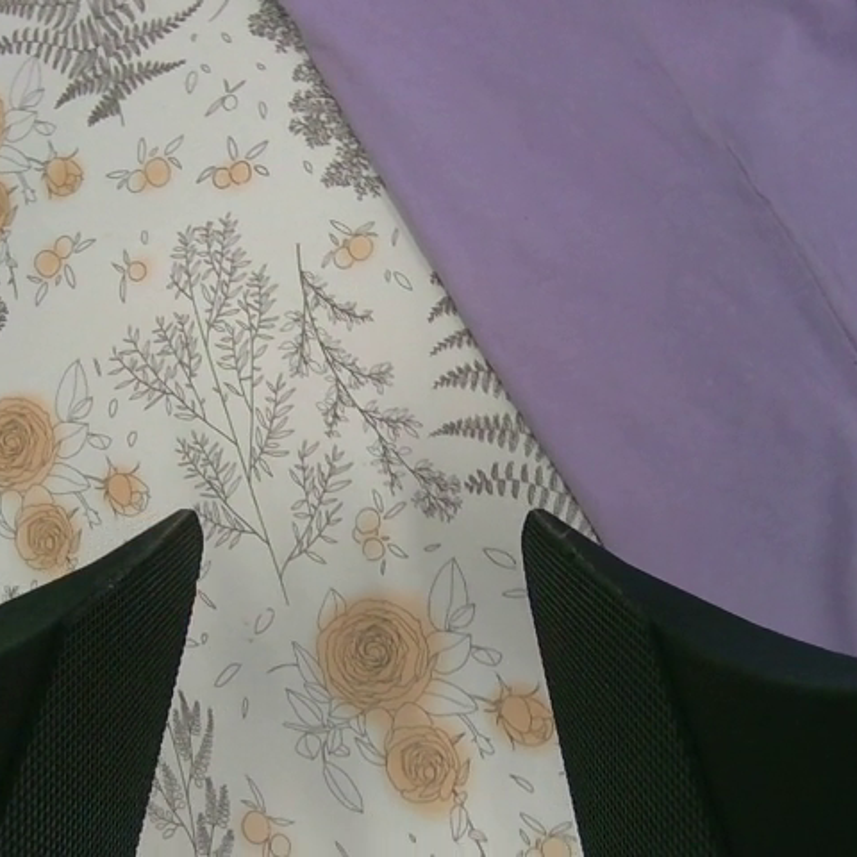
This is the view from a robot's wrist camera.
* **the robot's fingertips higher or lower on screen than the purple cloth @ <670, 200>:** lower
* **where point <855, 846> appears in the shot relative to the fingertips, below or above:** below
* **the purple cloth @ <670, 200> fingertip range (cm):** 18.4
